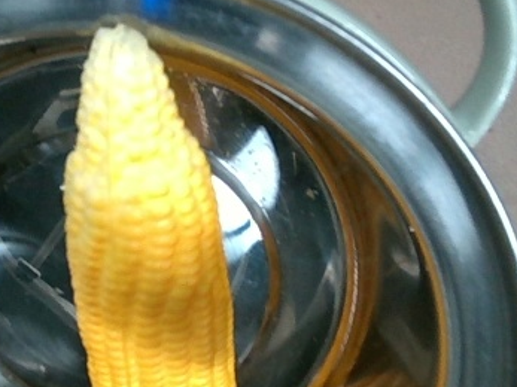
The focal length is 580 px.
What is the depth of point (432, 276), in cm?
15.8
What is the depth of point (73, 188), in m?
0.16
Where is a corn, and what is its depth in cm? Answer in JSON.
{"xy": [142, 224], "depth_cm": 15.5}
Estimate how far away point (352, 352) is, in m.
0.21
